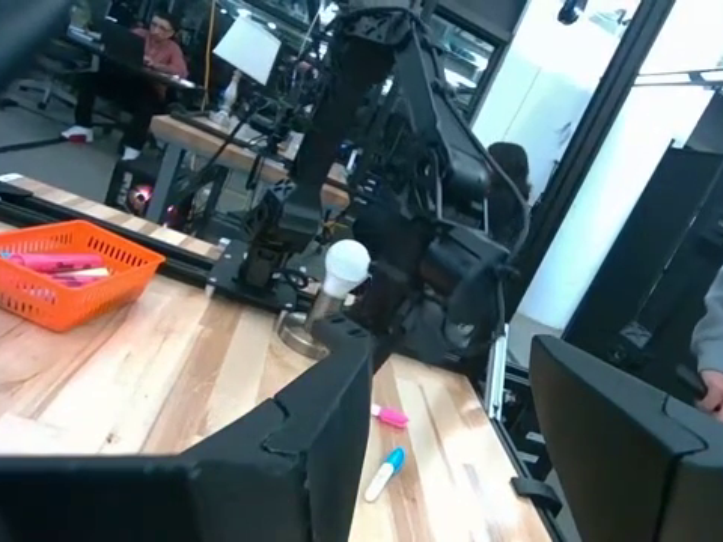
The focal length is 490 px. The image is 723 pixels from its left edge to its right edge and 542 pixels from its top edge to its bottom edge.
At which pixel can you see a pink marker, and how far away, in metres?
(389,414), 0.572 metres

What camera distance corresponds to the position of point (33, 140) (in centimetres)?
372.6

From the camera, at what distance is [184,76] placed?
3.660 meters

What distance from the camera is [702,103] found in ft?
10.366

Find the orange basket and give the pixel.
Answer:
(61, 271)

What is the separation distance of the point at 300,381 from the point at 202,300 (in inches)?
24.62

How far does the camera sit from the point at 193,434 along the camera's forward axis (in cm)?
43.5

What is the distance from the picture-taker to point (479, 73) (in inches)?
149.84

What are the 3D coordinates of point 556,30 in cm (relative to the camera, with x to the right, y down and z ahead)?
(150.3, -185.2, 361.8)

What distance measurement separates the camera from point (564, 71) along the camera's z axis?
3649 mm

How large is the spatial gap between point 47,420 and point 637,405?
0.440m

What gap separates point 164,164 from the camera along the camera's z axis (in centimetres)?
197.2

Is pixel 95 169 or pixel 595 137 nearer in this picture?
pixel 595 137

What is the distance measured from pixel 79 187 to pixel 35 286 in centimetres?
314.8

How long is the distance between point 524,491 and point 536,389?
0.507m

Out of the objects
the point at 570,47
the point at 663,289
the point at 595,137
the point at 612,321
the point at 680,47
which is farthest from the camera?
the point at 570,47

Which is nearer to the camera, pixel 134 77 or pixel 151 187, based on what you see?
pixel 151 187

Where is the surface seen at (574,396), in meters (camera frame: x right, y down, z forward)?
(0.037, 0.022, 0.081)

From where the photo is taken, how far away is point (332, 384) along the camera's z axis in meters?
0.080
